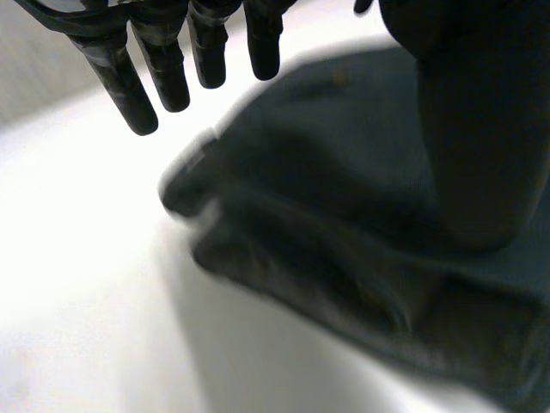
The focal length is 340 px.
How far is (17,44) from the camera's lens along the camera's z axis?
0.564 metres

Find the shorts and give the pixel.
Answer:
[326,216]
